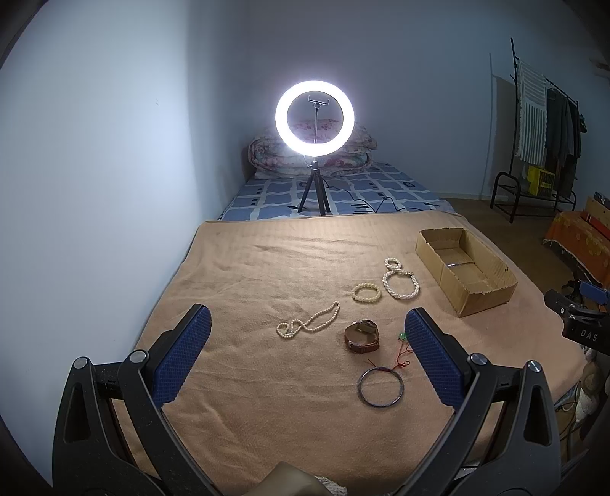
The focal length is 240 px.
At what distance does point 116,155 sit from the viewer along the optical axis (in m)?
0.324

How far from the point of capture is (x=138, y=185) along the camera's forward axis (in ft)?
1.355

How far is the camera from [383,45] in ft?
4.170

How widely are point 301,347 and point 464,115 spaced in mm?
2236

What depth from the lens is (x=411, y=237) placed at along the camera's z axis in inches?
25.96

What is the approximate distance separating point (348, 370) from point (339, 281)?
220 millimetres

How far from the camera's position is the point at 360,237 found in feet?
2.205

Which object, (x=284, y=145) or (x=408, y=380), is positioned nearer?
(x=408, y=380)

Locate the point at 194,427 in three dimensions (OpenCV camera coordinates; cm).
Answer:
(-15.9, 26.6, 22.9)

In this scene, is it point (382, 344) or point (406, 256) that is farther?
point (406, 256)

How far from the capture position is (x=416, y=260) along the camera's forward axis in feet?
1.838

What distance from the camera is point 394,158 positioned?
1.760 meters

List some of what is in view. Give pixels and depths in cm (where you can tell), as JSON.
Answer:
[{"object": "metal bangle", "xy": [380, 386]}, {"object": "tan blanket", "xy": [248, 275], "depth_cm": 54.1}, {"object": "thin pearl necklace", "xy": [309, 325]}, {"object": "thick twisted pearl strand", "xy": [400, 281]}, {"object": "green bead", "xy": [402, 336]}, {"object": "brown strap watch", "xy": [361, 337], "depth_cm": 37.6}]

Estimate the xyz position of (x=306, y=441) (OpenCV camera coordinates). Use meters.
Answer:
(0.001, 0.262, 0.226)

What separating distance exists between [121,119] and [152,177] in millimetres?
176

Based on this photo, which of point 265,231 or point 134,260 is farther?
point 265,231

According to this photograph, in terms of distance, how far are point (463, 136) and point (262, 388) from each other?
230.4cm

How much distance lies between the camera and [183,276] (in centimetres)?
53.5
